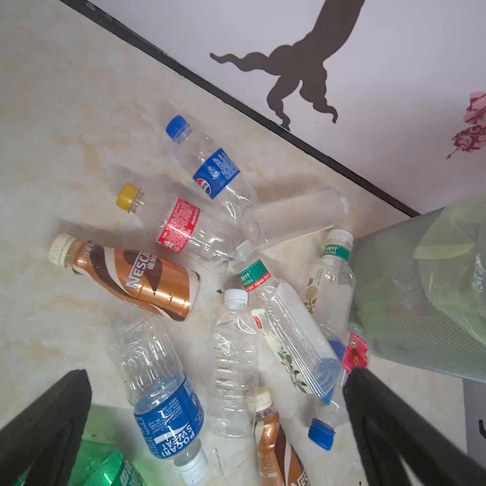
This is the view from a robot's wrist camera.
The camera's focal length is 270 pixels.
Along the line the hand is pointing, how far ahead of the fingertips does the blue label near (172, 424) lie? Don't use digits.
ten centimetres
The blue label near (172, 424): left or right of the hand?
left
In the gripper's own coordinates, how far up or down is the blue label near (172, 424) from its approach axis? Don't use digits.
down: nineteen centimetres
